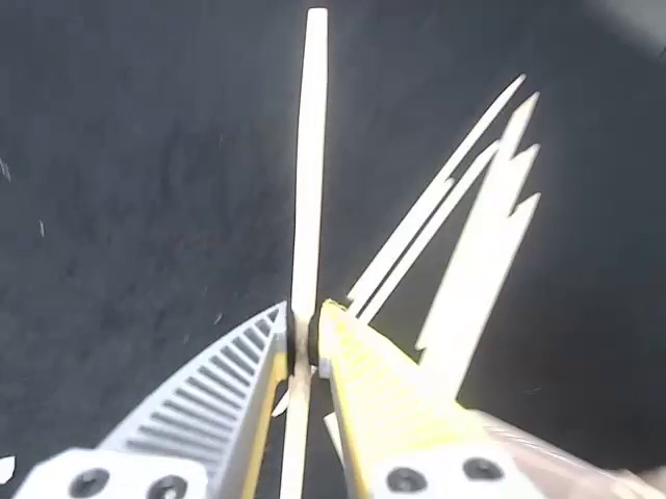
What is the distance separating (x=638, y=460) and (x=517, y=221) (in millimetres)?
180

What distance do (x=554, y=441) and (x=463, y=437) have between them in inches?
10.99

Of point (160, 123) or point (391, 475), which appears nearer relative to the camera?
point (391, 475)

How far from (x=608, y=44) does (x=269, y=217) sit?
289 millimetres

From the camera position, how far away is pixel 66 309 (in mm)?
307

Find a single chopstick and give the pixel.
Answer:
(311,157)

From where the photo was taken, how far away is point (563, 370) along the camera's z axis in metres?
0.324

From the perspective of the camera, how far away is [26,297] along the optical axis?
30.6 centimetres

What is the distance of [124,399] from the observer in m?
0.301

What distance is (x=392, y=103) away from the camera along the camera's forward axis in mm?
341

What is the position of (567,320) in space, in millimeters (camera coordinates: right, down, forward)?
(164, 50, 329)

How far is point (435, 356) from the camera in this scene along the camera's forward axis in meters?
0.318

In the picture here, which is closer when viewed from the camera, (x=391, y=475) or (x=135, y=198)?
(x=391, y=475)

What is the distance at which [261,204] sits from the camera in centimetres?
32.6

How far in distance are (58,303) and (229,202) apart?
5.03 inches

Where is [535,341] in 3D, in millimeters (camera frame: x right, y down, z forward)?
(140, 63, 325)

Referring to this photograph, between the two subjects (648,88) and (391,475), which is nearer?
(391,475)

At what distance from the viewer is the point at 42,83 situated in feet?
1.062
